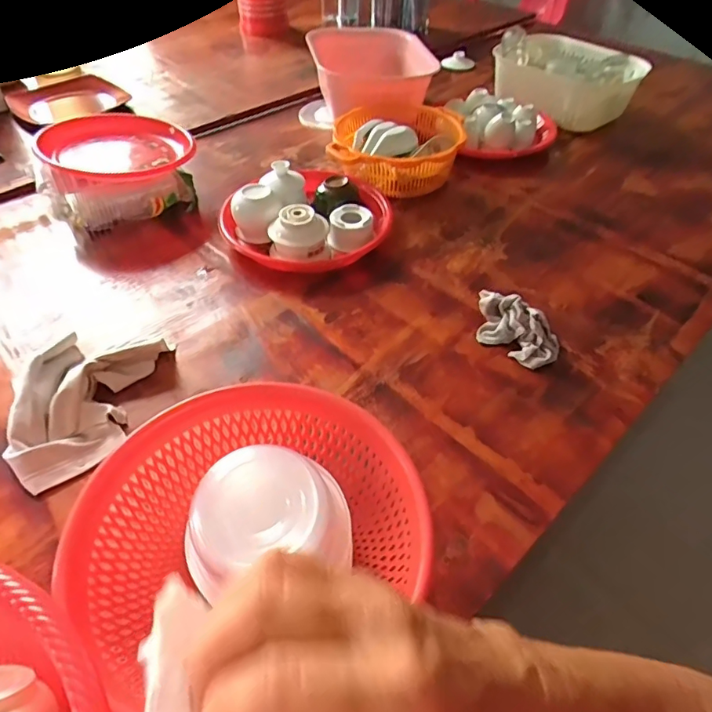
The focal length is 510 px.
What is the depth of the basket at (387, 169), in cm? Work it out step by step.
Opposite edges: (326, 147), (462, 147)
Real span ≈ 23.3 cm
Span in the image = 462 - 326 = 136 px
Distance = focal length * real span / span in the image = 510 * 23.3 / 136 = 87.4 cm
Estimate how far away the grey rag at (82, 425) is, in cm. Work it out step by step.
Opposite edges: (163, 340), (25, 489)
Real span ≈ 21.0 cm
Span in the image = sqrt((163 - 25)^2 + (489 - 340)^2) = 203 px
Distance = focal length * real span / span in the image = 510 * 21.0 / 203 = 52.8 cm
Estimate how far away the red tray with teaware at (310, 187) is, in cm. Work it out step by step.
Opposite edges: (233, 249), (384, 196)
Real span ≈ 23.3 cm
Span in the image = sqrt((384 - 233)^2 + (249 - 196)^2) = 160 px
Distance = focal length * real span / span in the image = 510 * 23.3 / 160 = 74.3 cm
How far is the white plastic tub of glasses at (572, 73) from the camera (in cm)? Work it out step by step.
Opposite edges: (493, 48), (636, 89)
Real span ≈ 29.4 cm
Span in the image = sqrt((636 - 493)^2 + (89 - 48)^2) = 149 px
Distance = focal length * real span / span in the image = 510 * 29.4 / 149 = 100.6 cm
